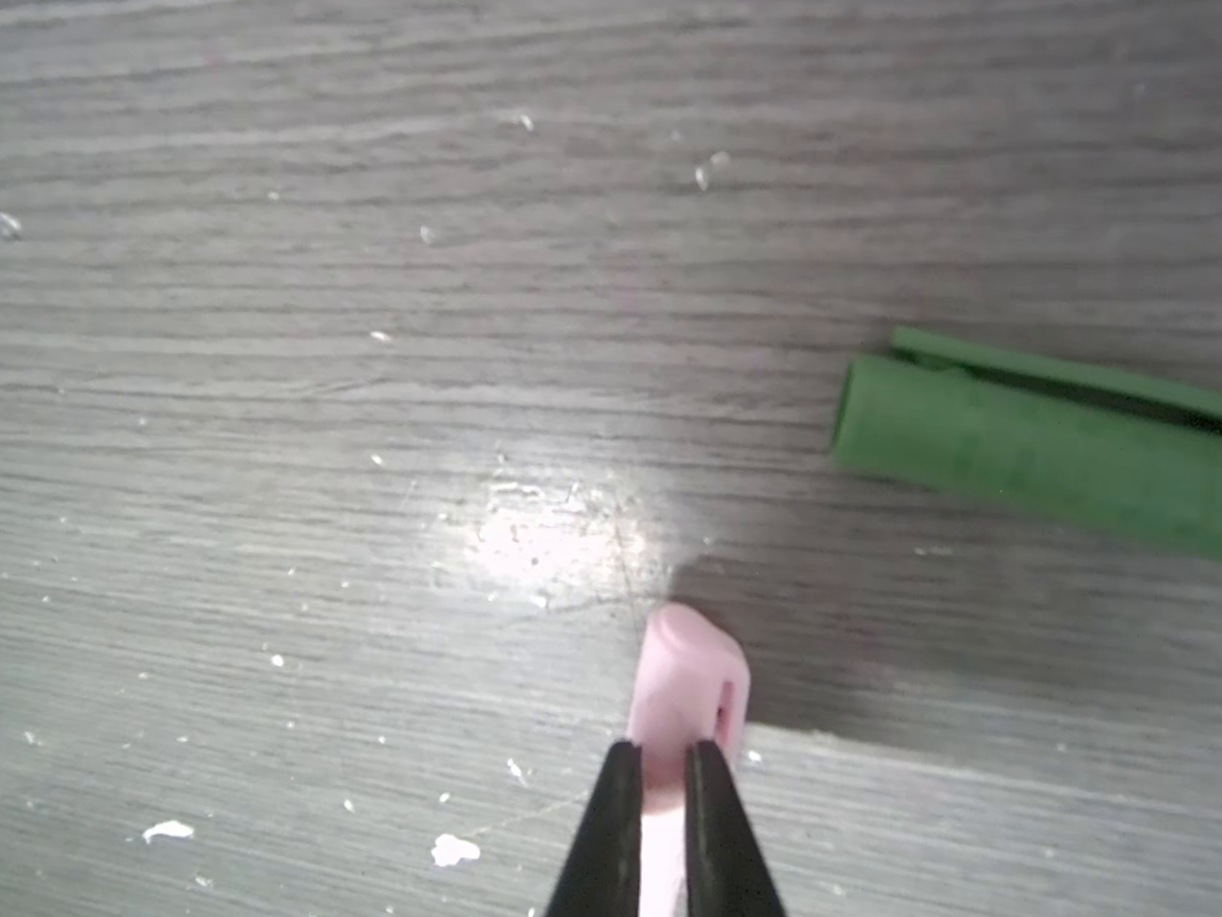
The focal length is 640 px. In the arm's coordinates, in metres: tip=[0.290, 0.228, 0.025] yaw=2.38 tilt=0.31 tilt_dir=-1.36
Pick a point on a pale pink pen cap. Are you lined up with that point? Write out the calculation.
Pale pink pen cap: pixel (694, 667)
Where the gripper would land: (664, 766)
Offset right in the picture ≈ 0.003 m
Offset up in the picture ≈ 0.013 m
Picture right, in the arm's axes = (cos(yaw), sin(yaw)) = (cos(2.38), sin(2.38)) = (-0.724, 0.690)
Picture up, in the arm's axes = (-sin(yaw), cos(yaw)) = (-0.690, -0.724)
Move = offset right · picture right + offset up · picture up = 0.003 · (-0.724, 0.690) + 0.013 · (-0.690, -0.724) = (-0.011, -0.007) m
Goal = tip + move = (0.290, 0.228) + (-0.011, -0.007) = (0.279, 0.221) m
Distance to move = √((-0.011)² + (-0.007)²) = 0.013 m
Lined up (within 0.02 m)? 0.013 < 0.02, so yes
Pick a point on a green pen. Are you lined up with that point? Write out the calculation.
Green pen: pixel (1185, 467)
Where the gripper would land: (664, 766)
Offset right in the picture ≈ 0.058 m
Offset up in the picture ≈ 0.049 m
Picture right, in the arm's axes = (cos(yaw), sin(yaw)) = (cos(2.38), sin(2.38)) = (-0.724, 0.690)
Picture up, in the arm's axes = (-sin(yaw), cos(yaw)) = (-0.690, -0.724)
Move = offset right · picture right + offset up · picture up = 0.058 · (-0.724, 0.690) + 0.049 · (-0.690, -0.724) = (-0.076, 0.005) m
Goal = tip + move = (0.290, 0.228) + (-0.076, 0.005) = (0.214, 0.233) m
Distance to move = √((-0.076)² + 0.005²) = 0.076 m
Lined up (within 0.02 m)? 0.076 ≥ 0.02, so no
